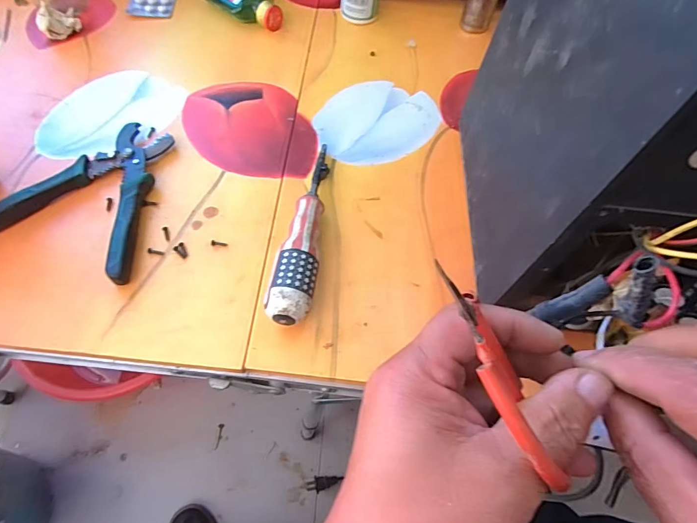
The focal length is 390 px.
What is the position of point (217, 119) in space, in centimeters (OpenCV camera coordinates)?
(-13.6, -14.7, 39.9)

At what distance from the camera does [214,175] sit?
362mm

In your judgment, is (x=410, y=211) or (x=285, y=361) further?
(x=410, y=211)

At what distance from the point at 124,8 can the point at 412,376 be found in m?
0.58

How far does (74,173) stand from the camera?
33.1cm

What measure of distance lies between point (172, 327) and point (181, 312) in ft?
0.04

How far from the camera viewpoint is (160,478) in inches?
28.01

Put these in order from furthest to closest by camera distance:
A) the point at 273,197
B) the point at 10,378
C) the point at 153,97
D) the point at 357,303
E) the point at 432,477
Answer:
the point at 10,378, the point at 153,97, the point at 273,197, the point at 357,303, the point at 432,477

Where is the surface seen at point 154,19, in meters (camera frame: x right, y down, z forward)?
(-0.247, -0.307, 0.484)

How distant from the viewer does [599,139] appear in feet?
0.64

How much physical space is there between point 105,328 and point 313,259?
163 mm

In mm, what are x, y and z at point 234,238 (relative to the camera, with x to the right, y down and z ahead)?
(-97, -19, 328)

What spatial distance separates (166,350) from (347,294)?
141 mm

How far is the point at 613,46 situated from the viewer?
195mm

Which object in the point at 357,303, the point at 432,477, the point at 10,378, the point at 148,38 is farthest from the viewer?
the point at 10,378

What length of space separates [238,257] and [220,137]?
142 mm

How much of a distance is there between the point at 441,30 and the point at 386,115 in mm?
181

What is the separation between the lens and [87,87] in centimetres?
41.0

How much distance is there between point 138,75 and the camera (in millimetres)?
429

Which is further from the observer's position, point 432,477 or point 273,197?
point 273,197

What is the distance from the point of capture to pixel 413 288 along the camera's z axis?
32.2cm

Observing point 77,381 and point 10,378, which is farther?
point 10,378

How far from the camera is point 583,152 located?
0.680 ft
